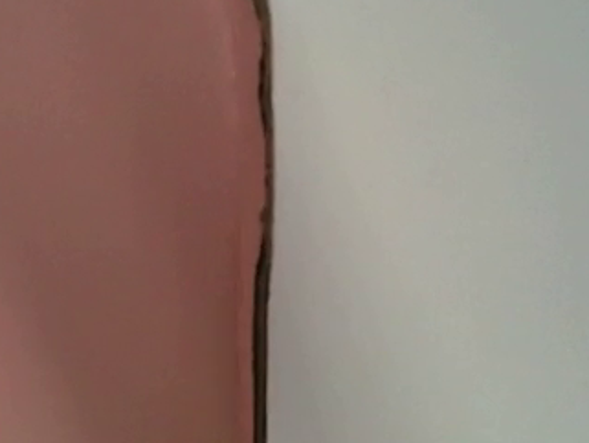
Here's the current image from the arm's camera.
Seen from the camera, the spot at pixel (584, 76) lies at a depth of 42.0cm.
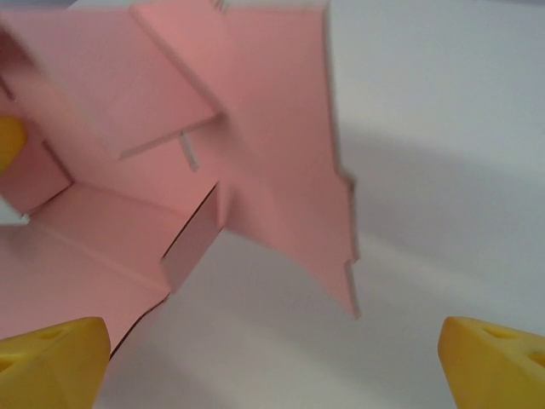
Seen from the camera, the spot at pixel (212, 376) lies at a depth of 23.4cm.
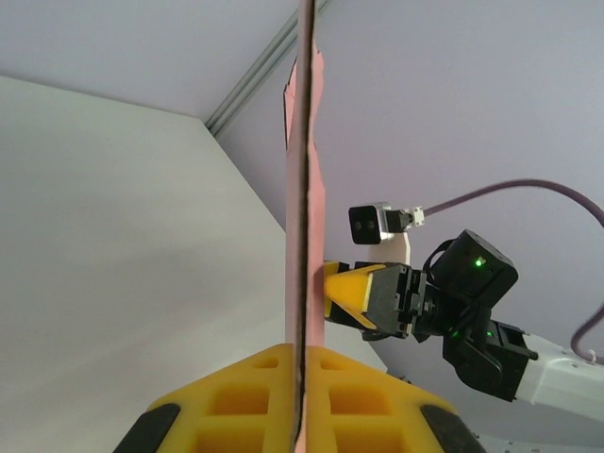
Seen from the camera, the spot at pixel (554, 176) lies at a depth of 62.3cm.
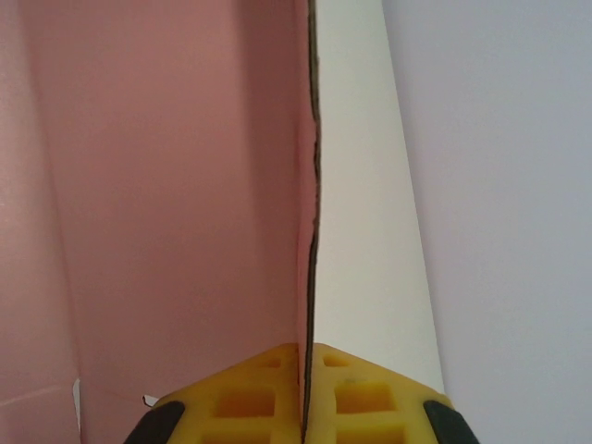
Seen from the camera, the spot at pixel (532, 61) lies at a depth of 43.4cm.
